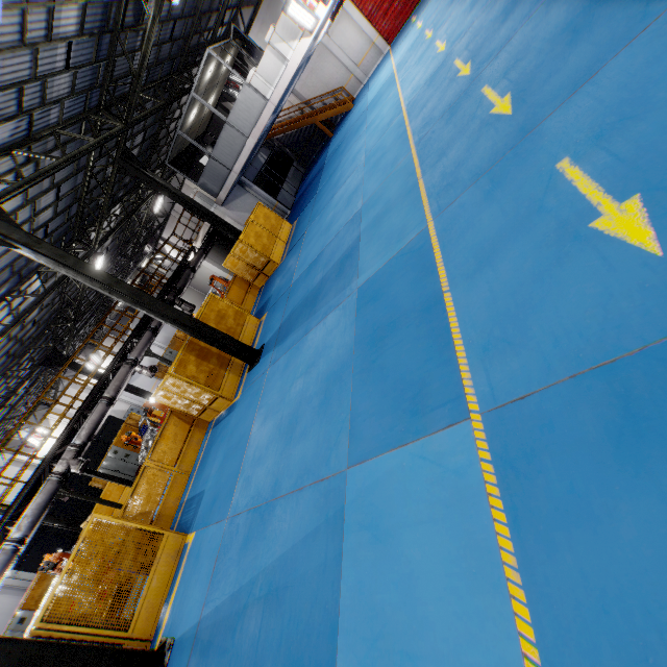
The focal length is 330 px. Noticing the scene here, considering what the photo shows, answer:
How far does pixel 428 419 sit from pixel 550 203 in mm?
2947

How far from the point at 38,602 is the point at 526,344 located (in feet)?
80.1

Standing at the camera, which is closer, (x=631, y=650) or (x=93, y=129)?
(x=631, y=650)

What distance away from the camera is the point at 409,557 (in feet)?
10.6

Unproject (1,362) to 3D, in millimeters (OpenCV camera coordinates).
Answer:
(-18102, 1563, 18188)

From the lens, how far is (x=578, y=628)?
207 centimetres

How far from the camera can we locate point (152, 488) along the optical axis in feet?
34.0

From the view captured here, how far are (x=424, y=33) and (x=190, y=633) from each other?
22185 millimetres

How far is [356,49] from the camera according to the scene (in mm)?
22875

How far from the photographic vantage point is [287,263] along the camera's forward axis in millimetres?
15305

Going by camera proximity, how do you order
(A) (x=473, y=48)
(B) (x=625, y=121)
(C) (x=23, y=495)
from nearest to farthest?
1. (B) (x=625, y=121)
2. (A) (x=473, y=48)
3. (C) (x=23, y=495)

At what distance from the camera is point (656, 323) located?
99.4 inches

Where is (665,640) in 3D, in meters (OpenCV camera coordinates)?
(1.78, 1.65, 1.79)

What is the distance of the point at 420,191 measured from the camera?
7.18 m

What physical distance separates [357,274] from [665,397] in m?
6.02

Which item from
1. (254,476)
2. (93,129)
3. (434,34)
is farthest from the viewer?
(434,34)

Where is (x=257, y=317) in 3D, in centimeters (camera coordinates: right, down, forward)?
(-334, -71, 1473)

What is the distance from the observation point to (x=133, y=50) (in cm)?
1323

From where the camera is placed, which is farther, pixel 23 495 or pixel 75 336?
pixel 75 336

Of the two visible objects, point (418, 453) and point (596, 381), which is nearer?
point (596, 381)

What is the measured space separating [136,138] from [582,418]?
23.2 m

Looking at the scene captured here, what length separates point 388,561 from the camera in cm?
341

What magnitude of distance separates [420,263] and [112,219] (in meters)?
23.7
